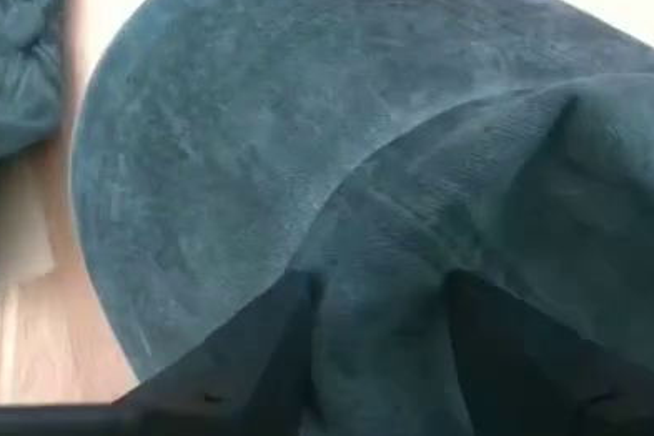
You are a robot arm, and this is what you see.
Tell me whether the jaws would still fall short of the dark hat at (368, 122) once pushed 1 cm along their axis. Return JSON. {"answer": true}
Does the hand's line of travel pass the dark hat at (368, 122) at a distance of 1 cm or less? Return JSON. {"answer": false}
